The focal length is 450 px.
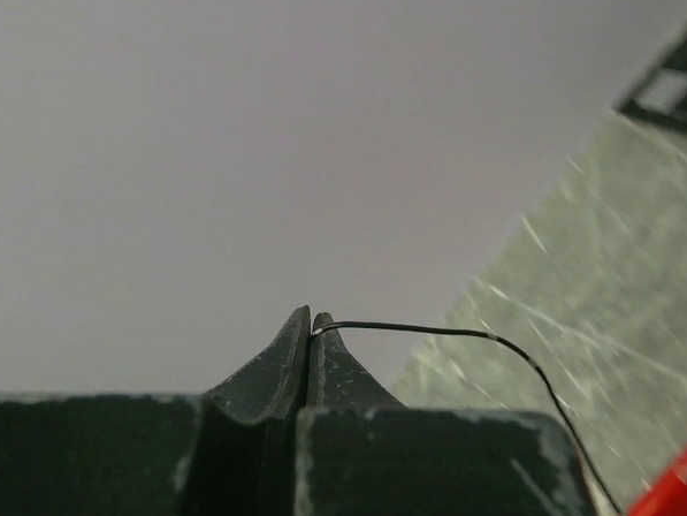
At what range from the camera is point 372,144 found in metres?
0.46

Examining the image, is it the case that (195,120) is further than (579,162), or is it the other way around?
(579,162)

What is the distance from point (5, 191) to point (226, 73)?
0.22 m

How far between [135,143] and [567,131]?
454 millimetres

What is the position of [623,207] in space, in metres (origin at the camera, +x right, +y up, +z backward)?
(0.274, 0.049, -0.445)

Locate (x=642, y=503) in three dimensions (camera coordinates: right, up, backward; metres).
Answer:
(0.176, -0.145, -0.264)

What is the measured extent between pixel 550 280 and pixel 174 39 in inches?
16.65

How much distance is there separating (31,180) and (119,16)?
0.523 ft

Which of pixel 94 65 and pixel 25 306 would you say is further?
pixel 25 306

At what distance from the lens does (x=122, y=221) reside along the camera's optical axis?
1.389ft

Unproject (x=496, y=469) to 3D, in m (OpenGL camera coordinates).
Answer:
(0.011, -0.015, -0.031)

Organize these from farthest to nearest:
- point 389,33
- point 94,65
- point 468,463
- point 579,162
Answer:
point 579,162, point 389,33, point 94,65, point 468,463

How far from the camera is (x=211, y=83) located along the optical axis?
1.290 feet

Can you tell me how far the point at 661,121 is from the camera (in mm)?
435

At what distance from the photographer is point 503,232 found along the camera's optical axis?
0.55 m

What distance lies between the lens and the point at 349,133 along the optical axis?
445 mm

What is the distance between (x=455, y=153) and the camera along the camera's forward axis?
487mm

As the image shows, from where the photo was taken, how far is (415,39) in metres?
0.42

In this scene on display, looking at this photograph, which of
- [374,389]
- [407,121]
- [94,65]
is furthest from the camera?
[407,121]

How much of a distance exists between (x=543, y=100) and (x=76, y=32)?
0.45m

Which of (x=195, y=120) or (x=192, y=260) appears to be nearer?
(x=195, y=120)

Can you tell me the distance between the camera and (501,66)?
0.46 m

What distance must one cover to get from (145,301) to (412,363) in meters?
0.33
